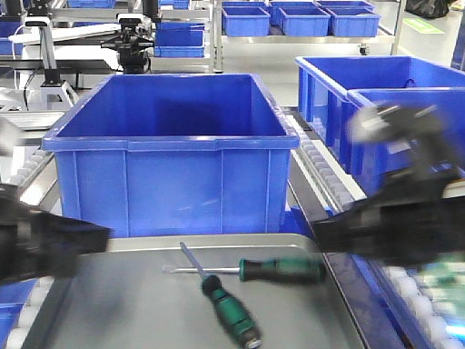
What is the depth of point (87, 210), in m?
0.648
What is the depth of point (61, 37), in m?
1.805
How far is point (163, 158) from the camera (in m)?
0.629
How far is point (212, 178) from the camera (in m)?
0.642
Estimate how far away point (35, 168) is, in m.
0.986
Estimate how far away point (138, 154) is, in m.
0.621
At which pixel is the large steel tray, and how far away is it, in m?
(134, 274), 0.594 m
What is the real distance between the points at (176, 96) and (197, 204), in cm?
45.1
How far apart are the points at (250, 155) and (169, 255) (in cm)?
18.3
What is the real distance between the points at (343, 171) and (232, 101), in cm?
30.6
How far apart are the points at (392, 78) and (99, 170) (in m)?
0.988
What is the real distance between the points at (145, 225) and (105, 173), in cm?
9.9
